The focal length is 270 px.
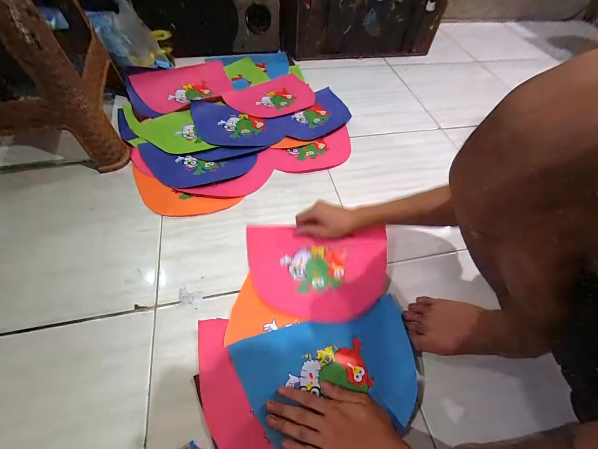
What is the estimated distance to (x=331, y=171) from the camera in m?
0.703

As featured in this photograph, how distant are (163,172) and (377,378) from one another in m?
0.633

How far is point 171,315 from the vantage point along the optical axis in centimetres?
48.1

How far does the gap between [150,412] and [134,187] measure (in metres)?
0.466

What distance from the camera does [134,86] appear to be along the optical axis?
818 mm

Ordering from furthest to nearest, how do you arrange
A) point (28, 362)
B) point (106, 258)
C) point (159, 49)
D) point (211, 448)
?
point (159, 49)
point (106, 258)
point (28, 362)
point (211, 448)

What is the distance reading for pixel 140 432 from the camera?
15.14 inches

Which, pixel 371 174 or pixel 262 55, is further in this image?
pixel 262 55

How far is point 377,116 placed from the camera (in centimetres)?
85.6

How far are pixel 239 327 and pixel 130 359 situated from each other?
0.172 metres

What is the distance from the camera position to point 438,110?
3.040 ft

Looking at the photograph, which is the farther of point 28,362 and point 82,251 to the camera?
point 82,251

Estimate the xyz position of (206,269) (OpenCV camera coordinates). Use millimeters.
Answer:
(-177, 86, 530)

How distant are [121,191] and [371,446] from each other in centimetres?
67.5

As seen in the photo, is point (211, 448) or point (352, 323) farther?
point (352, 323)

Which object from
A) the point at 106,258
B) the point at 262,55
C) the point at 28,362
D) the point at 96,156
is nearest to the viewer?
the point at 28,362

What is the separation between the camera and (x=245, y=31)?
40.04 inches

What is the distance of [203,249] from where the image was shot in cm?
55.4

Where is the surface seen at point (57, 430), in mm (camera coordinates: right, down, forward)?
(-335, 286, 382)

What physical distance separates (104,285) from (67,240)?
0.140 m

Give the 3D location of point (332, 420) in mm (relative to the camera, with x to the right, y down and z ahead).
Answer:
(49, 278, 391)

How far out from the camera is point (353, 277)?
546 millimetres

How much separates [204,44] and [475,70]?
1.084 meters
